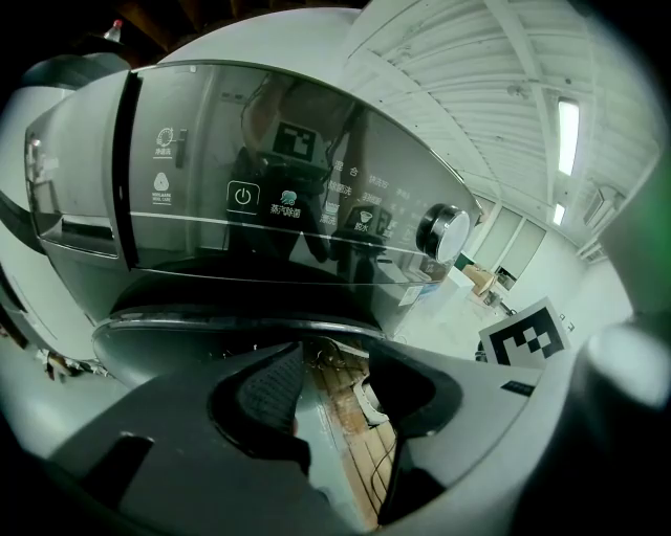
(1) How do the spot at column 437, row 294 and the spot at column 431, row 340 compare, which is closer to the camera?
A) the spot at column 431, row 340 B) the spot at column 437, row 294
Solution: A
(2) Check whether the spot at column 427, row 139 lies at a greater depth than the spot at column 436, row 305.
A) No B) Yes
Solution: B
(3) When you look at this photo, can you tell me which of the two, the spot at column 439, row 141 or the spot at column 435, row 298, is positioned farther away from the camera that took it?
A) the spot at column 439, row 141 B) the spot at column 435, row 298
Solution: A
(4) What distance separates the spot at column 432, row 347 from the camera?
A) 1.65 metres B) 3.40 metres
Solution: A
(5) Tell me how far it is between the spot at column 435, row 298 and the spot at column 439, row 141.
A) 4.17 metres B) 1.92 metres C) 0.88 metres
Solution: A
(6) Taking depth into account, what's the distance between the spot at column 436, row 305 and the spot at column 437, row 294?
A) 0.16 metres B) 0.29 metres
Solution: A
